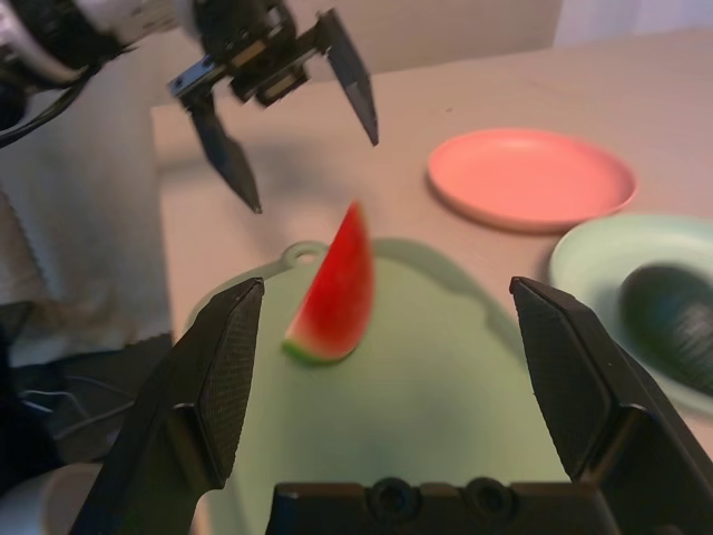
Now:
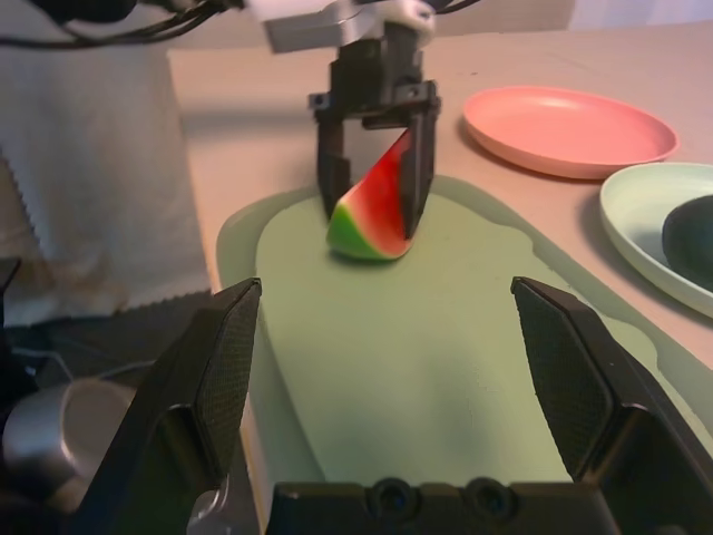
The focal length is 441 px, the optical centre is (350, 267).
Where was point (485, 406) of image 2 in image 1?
hidden
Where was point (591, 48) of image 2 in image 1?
[568, 71]
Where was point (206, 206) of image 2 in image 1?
[177, 286]
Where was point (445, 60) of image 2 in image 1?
[420, 97]
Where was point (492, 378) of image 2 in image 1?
[432, 468]
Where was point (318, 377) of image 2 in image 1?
[267, 473]
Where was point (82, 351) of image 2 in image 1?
[95, 387]
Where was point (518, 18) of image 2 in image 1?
[501, 37]
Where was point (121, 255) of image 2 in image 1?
[127, 291]
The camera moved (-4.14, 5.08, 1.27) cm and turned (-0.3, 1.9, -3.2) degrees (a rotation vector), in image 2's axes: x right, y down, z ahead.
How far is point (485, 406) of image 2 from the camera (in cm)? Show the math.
Same point in image 1: hidden, so can't triangulate
Depth ≈ 20.7 cm
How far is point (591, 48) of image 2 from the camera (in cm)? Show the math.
Same point in image 1: (568, 71)
Lens distortion: small
Without the rotation = (568, 71) rotated by (0.3, -1.9, 3.2) degrees = (561, 83)
Disparity in y = 83 - 48 = 35 px
Pixels from centre = 83 - 267 = -184 px
Depth = (focal length · move down - pixels from centre · move ahead) / disparity = (441 · 5.08 - (-184) · 1.27) / 35 = (2240.28 - (-233.68)) / 35 = 2473.96 / 35 = 70.7 cm
